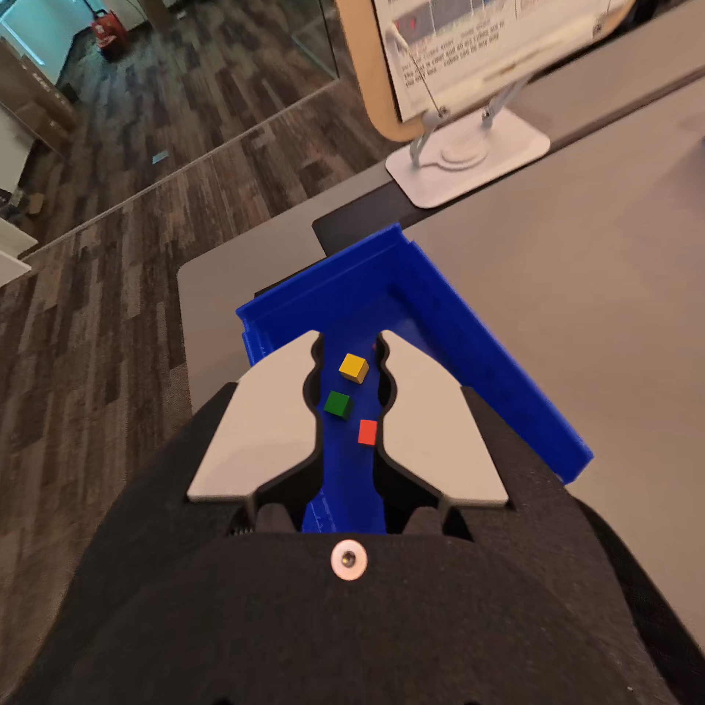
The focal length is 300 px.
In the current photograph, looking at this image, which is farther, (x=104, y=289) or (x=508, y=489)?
(x=104, y=289)

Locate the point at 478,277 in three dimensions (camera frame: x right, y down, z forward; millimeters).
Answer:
(168, -100, 394)

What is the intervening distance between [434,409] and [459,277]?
359mm

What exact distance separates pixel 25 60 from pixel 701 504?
5.830m

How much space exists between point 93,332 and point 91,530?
111.3cm

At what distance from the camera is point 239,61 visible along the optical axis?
118.06 inches

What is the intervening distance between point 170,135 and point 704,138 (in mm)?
3554

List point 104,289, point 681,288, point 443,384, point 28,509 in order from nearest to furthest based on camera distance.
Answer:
point 443,384
point 681,288
point 28,509
point 104,289

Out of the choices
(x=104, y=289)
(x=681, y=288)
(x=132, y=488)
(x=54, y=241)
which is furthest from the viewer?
(x=54, y=241)

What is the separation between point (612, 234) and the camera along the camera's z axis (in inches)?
14.58

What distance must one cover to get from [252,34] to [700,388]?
4825 millimetres

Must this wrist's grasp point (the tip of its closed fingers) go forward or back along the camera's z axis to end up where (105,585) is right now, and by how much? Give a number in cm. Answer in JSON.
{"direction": "back", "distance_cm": 9.5}

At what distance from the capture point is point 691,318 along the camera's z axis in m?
0.308

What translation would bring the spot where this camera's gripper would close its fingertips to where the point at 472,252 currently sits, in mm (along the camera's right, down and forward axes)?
(169, -132, 269)

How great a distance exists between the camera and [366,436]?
31.7 cm

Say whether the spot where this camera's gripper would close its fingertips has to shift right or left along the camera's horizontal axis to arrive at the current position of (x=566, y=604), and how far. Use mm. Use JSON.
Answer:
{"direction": "right", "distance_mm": 36}

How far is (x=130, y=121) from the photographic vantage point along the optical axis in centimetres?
313.7

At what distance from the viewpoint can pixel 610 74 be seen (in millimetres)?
491

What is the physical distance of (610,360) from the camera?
311 mm

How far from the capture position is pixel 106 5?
4.497m

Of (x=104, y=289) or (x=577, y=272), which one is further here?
(x=104, y=289)

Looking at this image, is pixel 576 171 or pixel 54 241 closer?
pixel 576 171

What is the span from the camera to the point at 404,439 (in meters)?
0.076

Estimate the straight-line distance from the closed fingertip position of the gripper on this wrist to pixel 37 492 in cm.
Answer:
199.5

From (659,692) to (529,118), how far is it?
68.5cm

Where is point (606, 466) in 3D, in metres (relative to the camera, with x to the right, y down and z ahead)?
(0.236, 0.106, 0.275)

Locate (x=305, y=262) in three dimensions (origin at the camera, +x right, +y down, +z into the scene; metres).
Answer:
(-0.077, -0.149, 0.489)
